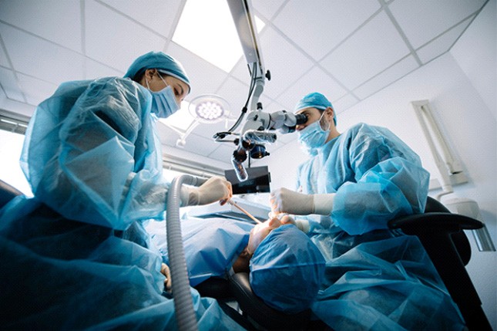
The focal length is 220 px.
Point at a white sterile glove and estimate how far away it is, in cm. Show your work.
Pixel: (300, 202)
Edge pixels: (269, 200), (332, 205)
Size in pixels = sqrt((332 - 269)^2 + (205 - 200)^2) = 63 px
Physical size: about 21.4 cm
Distance from the camera = focal length * physical size / size in pixels = 220 * 21.4 / 63 = 74.7 cm
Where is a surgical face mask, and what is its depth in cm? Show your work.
Pixel: (163, 101)
Edge pixels: (157, 73), (167, 116)
Size in pixels = sqrt((167 - 157)^2 + (116 - 73)^2) = 44 px
Physical size: about 16.7 cm
Distance from the camera = focal length * physical size / size in pixels = 220 * 16.7 / 44 = 83.5 cm
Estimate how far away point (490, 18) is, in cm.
112.2
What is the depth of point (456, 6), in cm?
115.0
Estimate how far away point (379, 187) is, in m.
0.629
